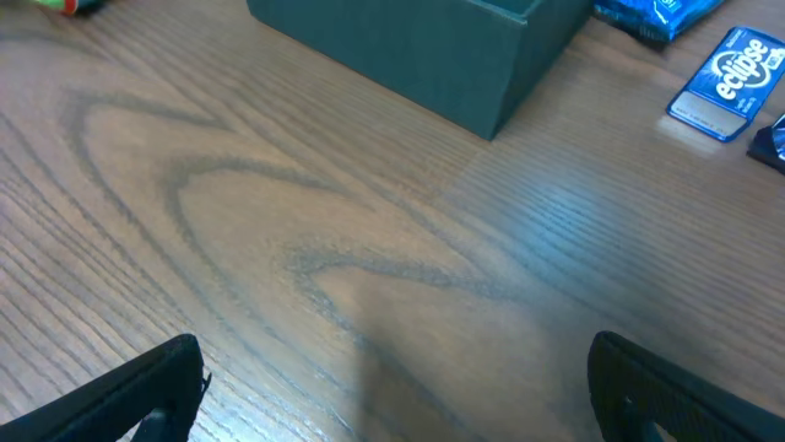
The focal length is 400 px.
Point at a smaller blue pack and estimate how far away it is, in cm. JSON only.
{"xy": [718, 103], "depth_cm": 22.3}
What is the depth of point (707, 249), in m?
0.201
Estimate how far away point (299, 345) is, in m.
0.180
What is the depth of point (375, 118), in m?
0.245
